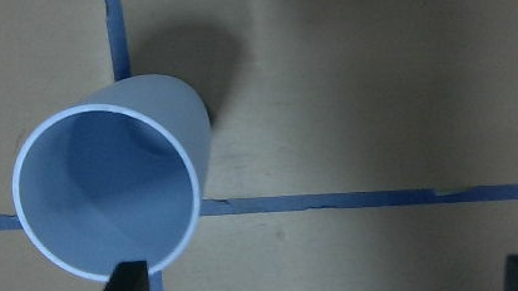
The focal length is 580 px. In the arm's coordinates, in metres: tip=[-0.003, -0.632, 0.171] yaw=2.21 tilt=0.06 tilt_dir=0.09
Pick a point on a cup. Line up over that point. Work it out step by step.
Cup: pixel (108, 176)
Spot straight below the gripper: (312, 109)
Offset right in the image ~ -0.110 m
Offset up in the image ~ -0.027 m
Image right, in the arm's axes = (cos(yaw), sin(yaw)) = (cos(2.21), sin(2.21)) = (-0.597, 0.803)
Image up, in the arm's axes = (-sin(yaw), cos(yaw)) = (-0.803, -0.597)
Move = offset right * image right + offset up * image up = -0.110 * (-0.597, 0.803) + (-0.027) * (-0.803, -0.597) = (0.087, -0.072) m
Target = tip + move = (-0.003, -0.632) + (0.087, -0.072) = (0.084, -0.704) m
Length of the move = sqrt(0.087**2 + (-0.072)**2) = 0.113 m
Already lined up (within 0.02 m)? 0.113 >= 0.02, so no
